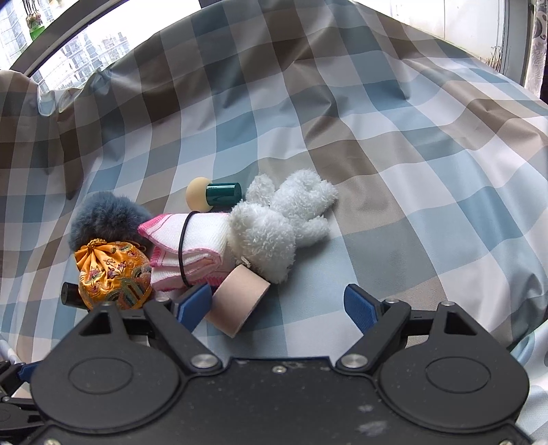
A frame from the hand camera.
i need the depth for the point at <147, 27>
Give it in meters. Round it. approx. 1.67 m
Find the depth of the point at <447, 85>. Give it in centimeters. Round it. approx. 29 cm
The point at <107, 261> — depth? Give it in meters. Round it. approx. 0.19 m
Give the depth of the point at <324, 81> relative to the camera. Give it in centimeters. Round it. approx. 34 cm
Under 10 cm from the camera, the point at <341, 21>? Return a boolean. false
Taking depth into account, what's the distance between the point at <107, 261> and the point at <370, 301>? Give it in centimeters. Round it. approx. 21 cm
